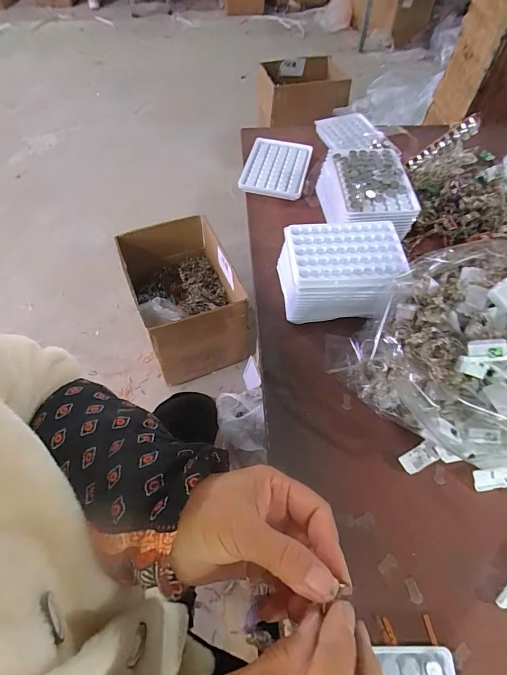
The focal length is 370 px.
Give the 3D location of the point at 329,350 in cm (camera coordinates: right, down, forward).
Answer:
(8.6, 1.4, 41.4)

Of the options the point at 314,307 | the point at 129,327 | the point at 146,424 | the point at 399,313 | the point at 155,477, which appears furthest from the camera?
the point at 129,327

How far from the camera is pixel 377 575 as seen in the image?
30.5 centimetres

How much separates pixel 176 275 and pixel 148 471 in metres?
1.072

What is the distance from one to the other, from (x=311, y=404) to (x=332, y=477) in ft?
0.244

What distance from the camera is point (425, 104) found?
1.436 m

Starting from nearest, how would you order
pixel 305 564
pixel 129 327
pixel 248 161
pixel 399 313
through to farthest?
pixel 305 564 < pixel 399 313 < pixel 248 161 < pixel 129 327

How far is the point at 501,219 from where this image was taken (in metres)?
0.497

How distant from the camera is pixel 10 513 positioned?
0.642 feet

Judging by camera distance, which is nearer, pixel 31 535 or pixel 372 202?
pixel 31 535

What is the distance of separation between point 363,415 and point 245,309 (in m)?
0.665

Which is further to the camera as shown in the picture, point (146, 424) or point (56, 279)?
point (56, 279)

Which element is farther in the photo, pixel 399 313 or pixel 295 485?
pixel 399 313

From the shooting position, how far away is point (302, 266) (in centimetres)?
39.3

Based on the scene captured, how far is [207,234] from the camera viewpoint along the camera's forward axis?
3.825 feet

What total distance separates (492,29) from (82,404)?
1447mm

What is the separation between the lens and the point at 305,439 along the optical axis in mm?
368

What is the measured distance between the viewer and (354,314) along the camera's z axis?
0.428 metres

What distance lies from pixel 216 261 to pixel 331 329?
80.2cm

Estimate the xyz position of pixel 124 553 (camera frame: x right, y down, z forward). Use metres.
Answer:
(-0.078, 0.130, 0.220)

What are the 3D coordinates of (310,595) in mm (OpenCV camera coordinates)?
(29, 133, 189)

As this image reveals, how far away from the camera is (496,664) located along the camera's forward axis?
27.7cm

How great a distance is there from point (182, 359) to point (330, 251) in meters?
0.715
